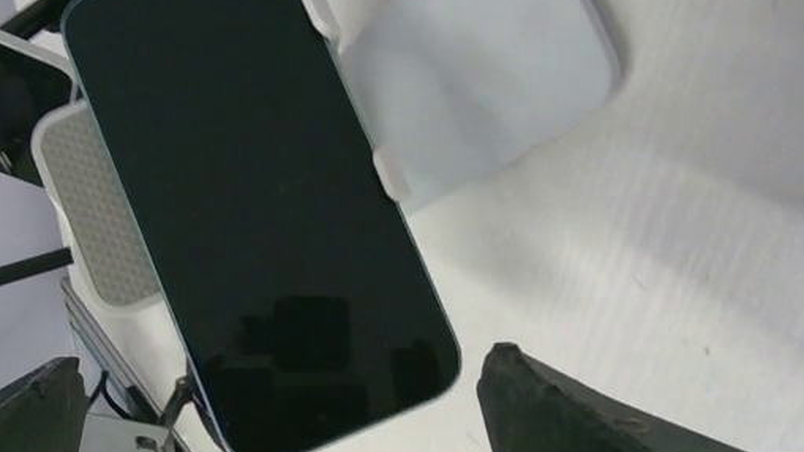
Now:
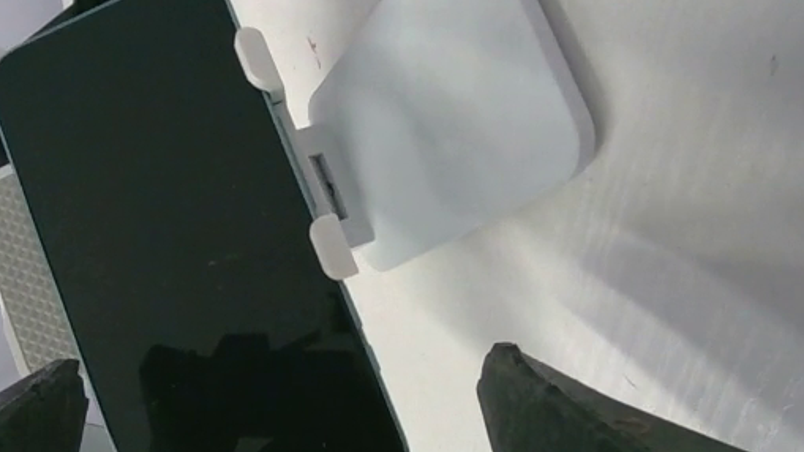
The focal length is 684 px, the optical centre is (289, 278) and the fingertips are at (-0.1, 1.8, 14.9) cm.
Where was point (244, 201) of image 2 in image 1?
[312, 133]
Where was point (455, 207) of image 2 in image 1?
[483, 147]
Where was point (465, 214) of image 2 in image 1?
[492, 152]
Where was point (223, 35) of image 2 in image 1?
out of view
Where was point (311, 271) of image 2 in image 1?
[371, 194]
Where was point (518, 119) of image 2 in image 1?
[550, 60]
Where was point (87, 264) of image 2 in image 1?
[161, 189]
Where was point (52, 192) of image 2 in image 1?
[126, 124]
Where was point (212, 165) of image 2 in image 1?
[282, 101]
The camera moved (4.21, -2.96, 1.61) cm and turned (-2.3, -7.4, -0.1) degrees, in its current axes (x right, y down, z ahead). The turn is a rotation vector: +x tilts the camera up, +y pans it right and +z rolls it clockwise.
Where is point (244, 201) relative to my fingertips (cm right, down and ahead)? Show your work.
Match in image 1: (312, 133)
Lens distortion: small
Without the rotation = (312, 133) rotated by (2.3, 7.4, 0.1) degrees = (402, 102)
Disparity in x = 402 − 244 = 158 px
Pixels from centre = 402 − 289 = 113 px
Depth = (focal length × move right − pixels from centre × move ahead) / disparity = (684 × 4.21 − 113 × 1.61) / 158 = (2879.64 − 181.93) / 158 = 2697.71 / 158 = 17.1 cm
Right of the camera = (x − centre x) × depth / focal length = (244 − 289) × 17.1 / 684 = -1.1 cm
Down from the camera = (y − centre y) × depth / focal length = (201 − 278) × 17.1 / 684 = -1.9 cm
From the fingertips = (right, down, depth) − fingertips = (-1.1, -1.9, 17.1) − (-0.1, 1.8, 14.9) = (-1.0, -3.7, 2.2) cm
Between the fingers? no
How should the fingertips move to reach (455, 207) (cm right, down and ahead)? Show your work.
Match in image 1: (483, 147)
Lens distortion: small
Without the rotation = (483, 147) rotated by (2.3, 7.4, 0.1) degrees = (585, 112)
Disparity in x = 585 − 455 = 130 px
Pixels from centre = 585 − 289 = 296 px
Depth = (focal length × move right − pixels from centre × move ahead) / disparity = (684 × 4.21 − 296 × 1.61) / 130 = (2879.64 − 476.56) / 130 = 2403.08 / 130 = 18.5 cm
Right of the camera = (x − centre x) × depth / focal length = (455 − 289) × 18.5 / 684 = 4.5 cm
Down from the camera = (y − centre y) × depth / focal length = (207 − 278) × 18.5 / 684 = -1.9 cm
From the fingertips = (right, down, depth) − fingertips = (4.5, -1.9, 18.5) − (-0.1, 1.8, 14.9) = (4.6, -3.7, 3.6) cm
Between the fingers? no
